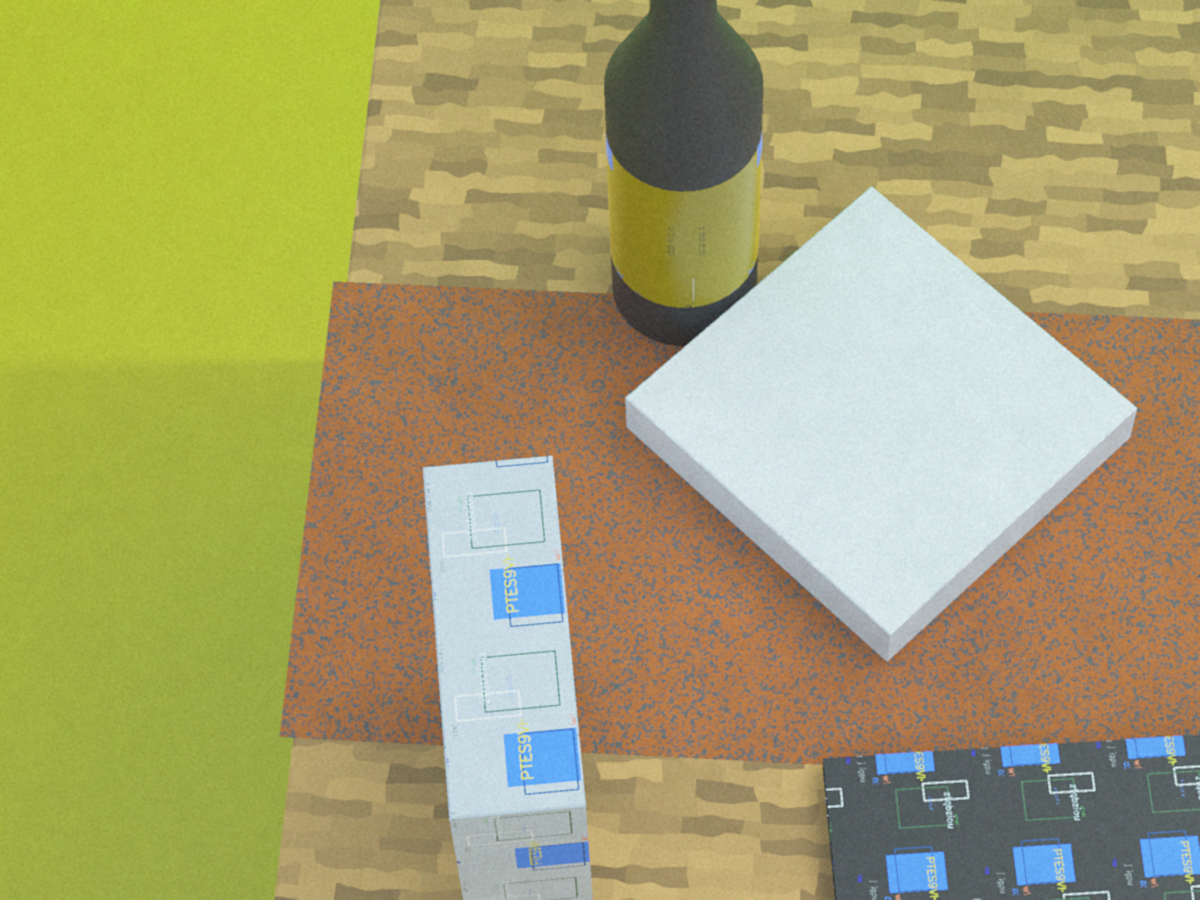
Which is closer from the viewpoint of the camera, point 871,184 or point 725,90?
point 725,90

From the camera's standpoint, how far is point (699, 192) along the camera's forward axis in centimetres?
162.3

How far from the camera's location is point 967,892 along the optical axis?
62.89 inches

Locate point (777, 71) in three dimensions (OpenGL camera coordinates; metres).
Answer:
(0.096, 0.205, -1.832)

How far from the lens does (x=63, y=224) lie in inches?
103.81

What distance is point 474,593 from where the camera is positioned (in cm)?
144.3

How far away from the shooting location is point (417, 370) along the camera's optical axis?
1751 mm

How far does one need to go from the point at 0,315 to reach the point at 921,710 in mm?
1152

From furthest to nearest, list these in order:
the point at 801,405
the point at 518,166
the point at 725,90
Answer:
the point at 518,166 → the point at 801,405 → the point at 725,90

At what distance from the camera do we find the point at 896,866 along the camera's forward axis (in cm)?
160.4

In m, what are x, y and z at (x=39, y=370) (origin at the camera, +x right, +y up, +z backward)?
(-0.427, 0.061, -2.576)

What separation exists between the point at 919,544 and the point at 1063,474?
8.2cm

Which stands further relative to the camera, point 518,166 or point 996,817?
point 518,166

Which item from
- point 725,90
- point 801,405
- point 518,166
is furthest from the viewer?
point 518,166

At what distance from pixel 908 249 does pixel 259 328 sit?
94.7 cm

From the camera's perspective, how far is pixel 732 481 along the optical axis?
5.509 feet

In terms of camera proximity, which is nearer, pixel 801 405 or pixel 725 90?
pixel 725 90

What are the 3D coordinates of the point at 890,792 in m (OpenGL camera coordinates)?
(0.139, -0.164, -1.622)

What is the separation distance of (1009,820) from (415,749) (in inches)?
11.40

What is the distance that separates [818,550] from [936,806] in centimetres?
13.9

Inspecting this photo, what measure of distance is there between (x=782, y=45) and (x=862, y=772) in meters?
0.432

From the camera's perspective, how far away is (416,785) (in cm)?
164.3

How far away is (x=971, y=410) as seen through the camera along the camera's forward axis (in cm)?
169.5
